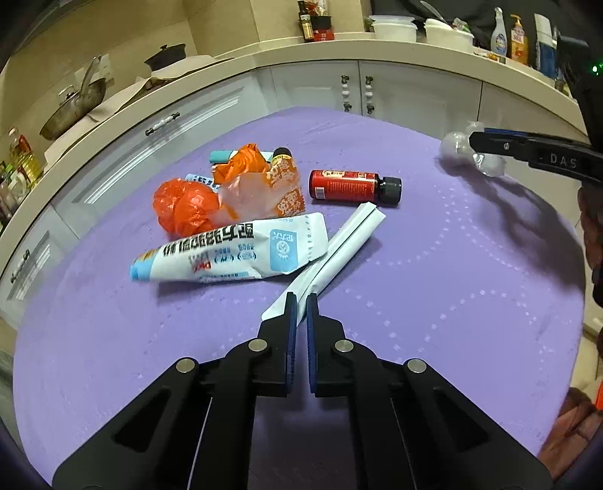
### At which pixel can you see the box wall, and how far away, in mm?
I'd need a view that shows the box wall, and this one doesn't.

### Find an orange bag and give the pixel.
(185,205)

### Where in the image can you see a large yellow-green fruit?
I can't see the large yellow-green fruit here.

